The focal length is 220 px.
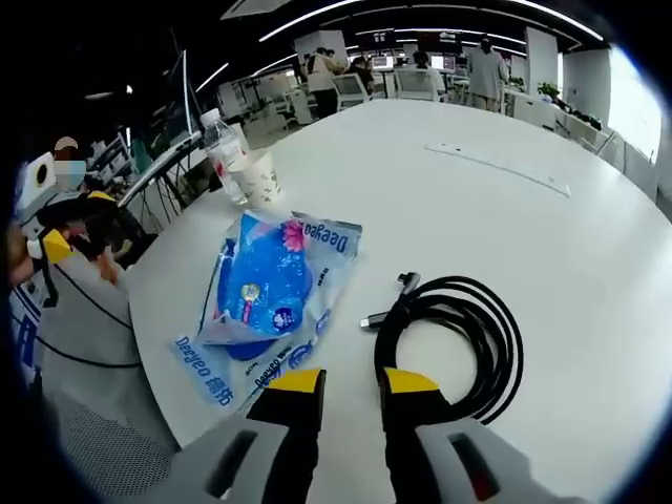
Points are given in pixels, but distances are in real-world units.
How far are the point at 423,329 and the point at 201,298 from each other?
9.80 inches

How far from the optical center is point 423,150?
36.3cm

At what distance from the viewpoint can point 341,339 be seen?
17.0 cm

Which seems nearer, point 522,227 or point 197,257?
point 522,227

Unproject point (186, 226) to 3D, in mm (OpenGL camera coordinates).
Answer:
(-331, 78, -367)

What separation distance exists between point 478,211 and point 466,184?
6.6 cm

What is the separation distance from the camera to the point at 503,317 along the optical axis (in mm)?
136

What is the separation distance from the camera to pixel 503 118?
522 millimetres

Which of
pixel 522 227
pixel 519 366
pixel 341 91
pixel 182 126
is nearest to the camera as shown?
pixel 519 366

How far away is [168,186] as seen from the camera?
3.367 feet

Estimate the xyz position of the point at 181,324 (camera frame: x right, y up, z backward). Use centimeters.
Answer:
(-20.2, -7.5, -20.8)

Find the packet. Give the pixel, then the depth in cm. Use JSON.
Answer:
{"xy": [263, 289], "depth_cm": 19.1}

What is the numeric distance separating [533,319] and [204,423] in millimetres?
311

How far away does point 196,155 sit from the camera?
53.66 inches

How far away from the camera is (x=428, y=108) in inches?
23.99

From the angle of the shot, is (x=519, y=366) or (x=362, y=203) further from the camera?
(x=362, y=203)

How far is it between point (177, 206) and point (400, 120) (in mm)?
1386

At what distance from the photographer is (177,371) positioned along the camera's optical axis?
0.553 feet

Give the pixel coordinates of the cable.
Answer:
(462, 336)
